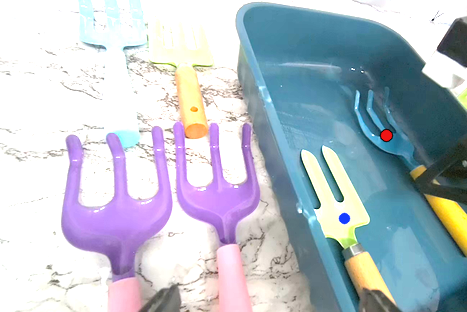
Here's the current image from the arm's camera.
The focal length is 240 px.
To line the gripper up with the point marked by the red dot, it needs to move 6.0 inches to the right.
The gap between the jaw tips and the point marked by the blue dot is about 5.8 inches.
